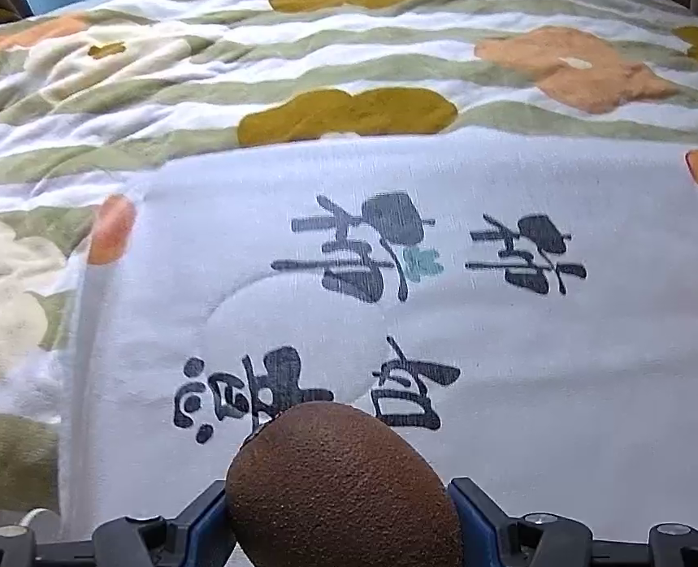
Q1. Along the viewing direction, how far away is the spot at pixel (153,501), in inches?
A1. 6.9in

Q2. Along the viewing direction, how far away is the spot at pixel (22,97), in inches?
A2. 31.7in

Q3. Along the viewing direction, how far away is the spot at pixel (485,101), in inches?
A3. 28.0in

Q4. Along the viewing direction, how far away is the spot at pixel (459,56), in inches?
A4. 31.8in

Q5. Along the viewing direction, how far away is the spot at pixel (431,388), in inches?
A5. 8.1in

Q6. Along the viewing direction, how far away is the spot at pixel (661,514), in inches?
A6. 6.6in

